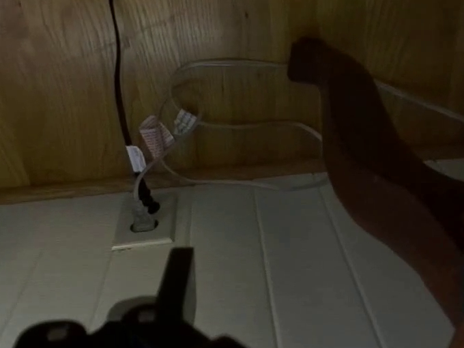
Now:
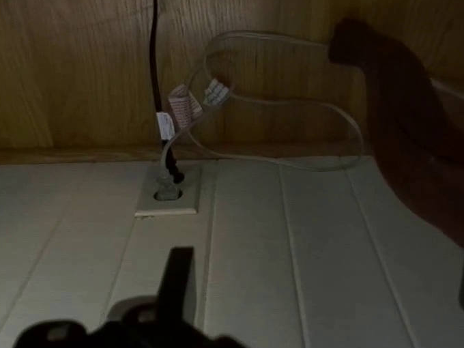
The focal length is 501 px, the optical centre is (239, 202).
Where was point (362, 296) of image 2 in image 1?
[337, 314]
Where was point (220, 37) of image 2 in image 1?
[185, 67]
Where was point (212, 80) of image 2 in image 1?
[180, 110]
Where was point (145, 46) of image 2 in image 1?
[111, 81]
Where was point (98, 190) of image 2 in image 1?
[75, 226]
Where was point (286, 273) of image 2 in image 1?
[262, 296]
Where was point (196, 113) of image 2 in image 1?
[168, 142]
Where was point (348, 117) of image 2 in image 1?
[317, 134]
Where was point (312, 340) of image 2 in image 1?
out of view
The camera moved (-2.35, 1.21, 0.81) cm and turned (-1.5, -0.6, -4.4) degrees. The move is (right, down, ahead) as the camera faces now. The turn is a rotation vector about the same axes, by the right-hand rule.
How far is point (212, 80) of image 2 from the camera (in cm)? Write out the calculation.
In image 1: (180, 110)
Lens distortion: small
Without the rotation = (180, 110) rotated by (1.5, 0.6, 4.4) degrees = (193, 92)
Shift in x = 193 - 212 = -19 px
Pixels from centre = 193 - 239 = -46 px
Depth = (focal length · move right - pixels from centre · move ahead) / shift = (501 · (-2.35) - (-46) · 0.81) / (-19) = (-1177.35 - (-37.26)) / (-19) = -1140.09 / (-19) = 60.0 cm
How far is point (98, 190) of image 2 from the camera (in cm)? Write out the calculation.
In image 1: (75, 226)
Lens distortion: small
Without the rotation = (75, 226) rotated by (1.5, 0.6, 4.4) degrees = (80, 200)
Shift in x = 80 - 98 = -18 px
Pixels from centre = 80 - 239 = -159 px
Depth = (focal length · move right - pixels from centre · move ahead) / shift = (501 · (-2.35) - (-159) · 0.81) / (-18) = (-1177.35 - (-128.79)) / (-18) = -1048.56 / (-18) = 58.3 cm
